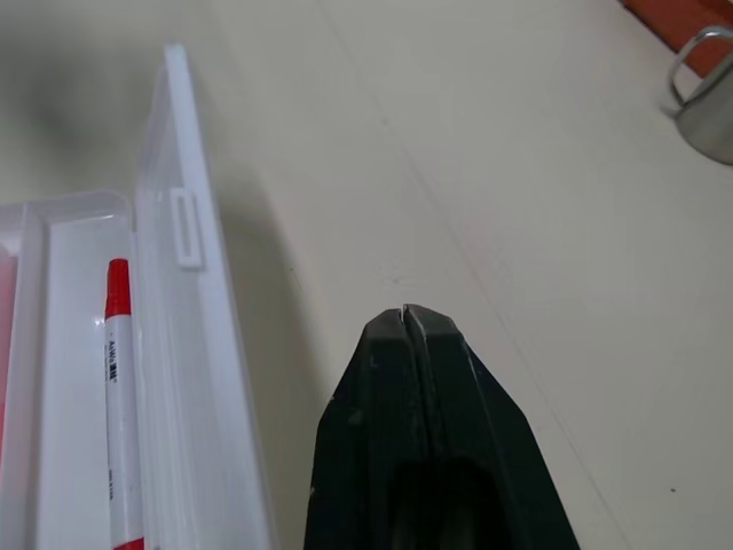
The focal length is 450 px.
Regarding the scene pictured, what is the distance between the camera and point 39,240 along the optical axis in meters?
0.22

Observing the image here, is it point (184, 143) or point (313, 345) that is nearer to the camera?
point (184, 143)

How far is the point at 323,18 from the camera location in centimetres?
34.2

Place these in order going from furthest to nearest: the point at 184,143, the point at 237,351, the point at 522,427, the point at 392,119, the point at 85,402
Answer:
the point at 392,119 > the point at 85,402 > the point at 184,143 > the point at 237,351 > the point at 522,427

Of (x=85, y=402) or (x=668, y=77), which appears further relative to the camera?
(x=668, y=77)

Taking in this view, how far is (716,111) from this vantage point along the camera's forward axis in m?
0.32

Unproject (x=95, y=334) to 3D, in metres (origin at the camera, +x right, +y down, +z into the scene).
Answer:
(-0.117, 0.026, 0.198)

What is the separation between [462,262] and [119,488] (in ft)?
0.63

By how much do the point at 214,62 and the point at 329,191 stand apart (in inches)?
5.00

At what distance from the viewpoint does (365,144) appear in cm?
28.5

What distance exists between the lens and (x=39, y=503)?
0.537 feet

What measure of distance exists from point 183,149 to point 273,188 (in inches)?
4.94

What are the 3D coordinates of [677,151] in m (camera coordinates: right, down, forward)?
(0.234, -0.091, 0.329)

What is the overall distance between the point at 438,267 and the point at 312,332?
80 mm

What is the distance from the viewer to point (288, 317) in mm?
219

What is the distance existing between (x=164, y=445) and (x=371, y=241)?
0.462ft

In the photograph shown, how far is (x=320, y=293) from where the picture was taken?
0.23 m

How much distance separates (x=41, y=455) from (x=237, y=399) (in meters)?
0.13

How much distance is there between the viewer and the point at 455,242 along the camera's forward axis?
25.9cm

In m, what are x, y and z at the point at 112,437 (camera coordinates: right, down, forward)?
(-0.098, 0.065, 0.178)

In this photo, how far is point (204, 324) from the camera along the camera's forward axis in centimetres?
10.6

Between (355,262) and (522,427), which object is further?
(355,262)

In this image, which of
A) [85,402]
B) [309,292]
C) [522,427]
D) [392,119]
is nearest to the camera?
[522,427]
